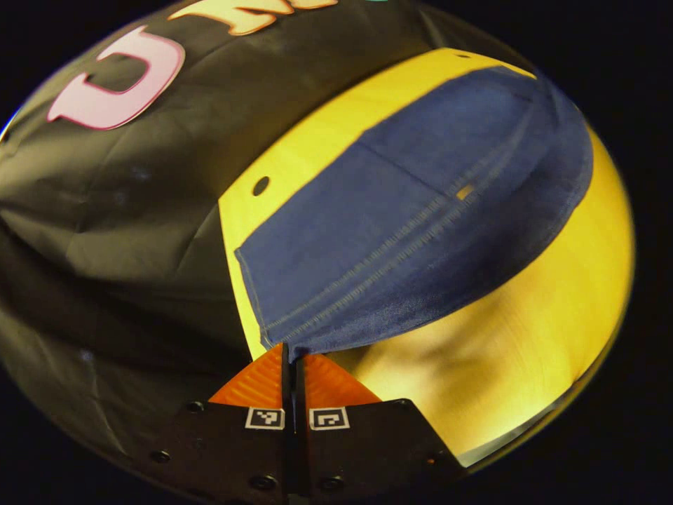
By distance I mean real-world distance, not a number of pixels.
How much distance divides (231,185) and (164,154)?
14.3cm

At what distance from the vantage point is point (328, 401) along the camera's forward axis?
72mm

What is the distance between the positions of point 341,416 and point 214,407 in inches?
1.74

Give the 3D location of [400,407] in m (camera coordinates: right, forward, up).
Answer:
(0.026, 0.059, -0.061)

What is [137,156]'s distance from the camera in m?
0.206

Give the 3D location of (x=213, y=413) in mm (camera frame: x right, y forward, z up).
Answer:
(-38, 48, -62)

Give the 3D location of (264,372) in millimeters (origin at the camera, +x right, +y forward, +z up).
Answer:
(-33, 92, -68)

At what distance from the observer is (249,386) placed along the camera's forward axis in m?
0.077

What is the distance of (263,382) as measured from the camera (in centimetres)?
8.2

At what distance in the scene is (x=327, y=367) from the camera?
104mm

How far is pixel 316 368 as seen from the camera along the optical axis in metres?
0.102

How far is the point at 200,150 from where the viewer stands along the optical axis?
0.272m

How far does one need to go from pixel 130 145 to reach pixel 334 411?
1.312 ft

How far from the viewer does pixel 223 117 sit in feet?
0.825

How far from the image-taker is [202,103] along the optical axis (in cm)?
21.2
